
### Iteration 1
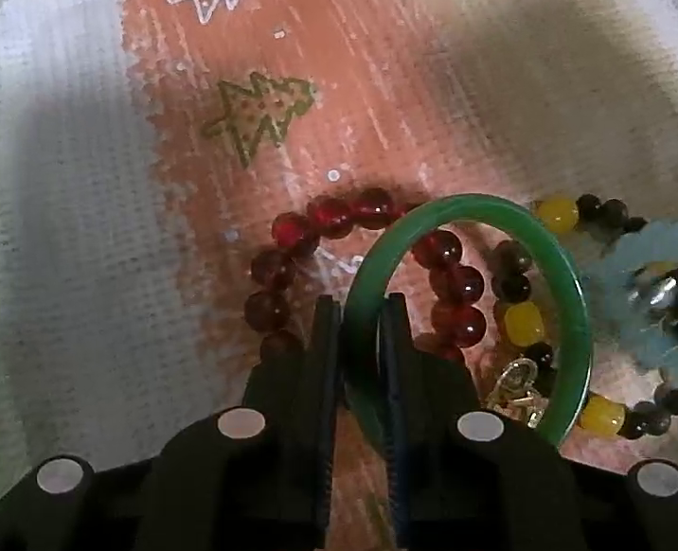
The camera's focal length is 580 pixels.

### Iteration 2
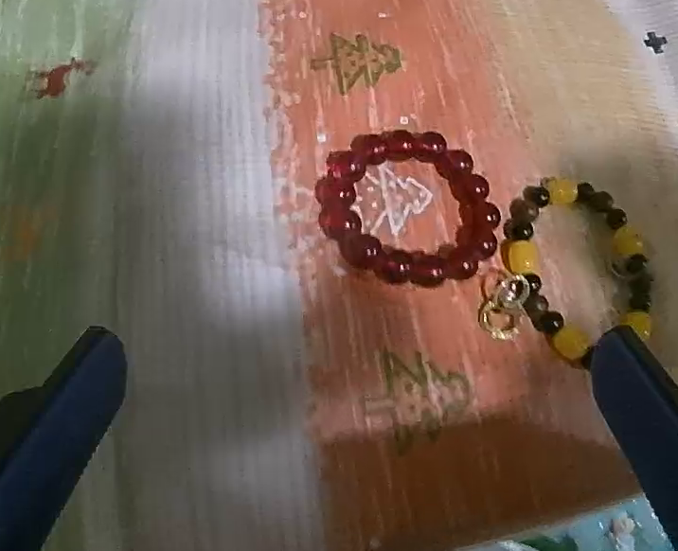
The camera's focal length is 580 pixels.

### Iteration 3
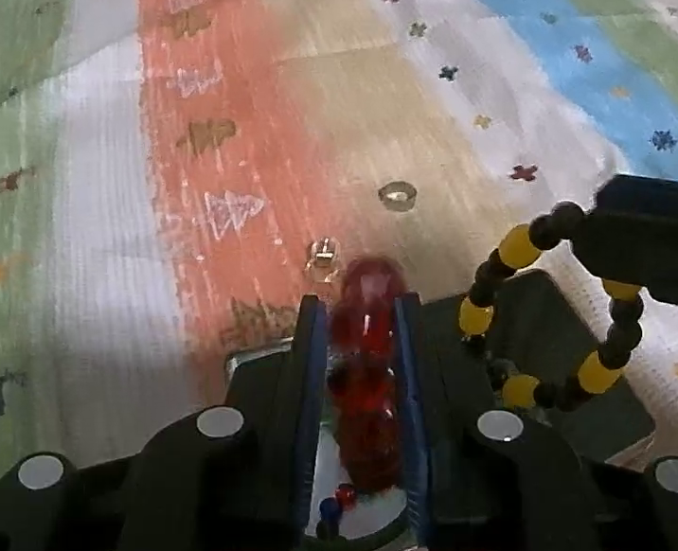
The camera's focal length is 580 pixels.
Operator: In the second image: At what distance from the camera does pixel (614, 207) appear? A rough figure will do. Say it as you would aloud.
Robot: twenty-four centimetres
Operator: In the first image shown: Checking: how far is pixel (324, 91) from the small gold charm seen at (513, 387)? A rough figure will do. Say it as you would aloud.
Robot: twelve centimetres
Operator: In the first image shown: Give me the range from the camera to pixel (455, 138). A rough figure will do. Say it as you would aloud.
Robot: nineteen centimetres
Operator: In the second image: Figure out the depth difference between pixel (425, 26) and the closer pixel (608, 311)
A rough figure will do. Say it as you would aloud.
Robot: four centimetres
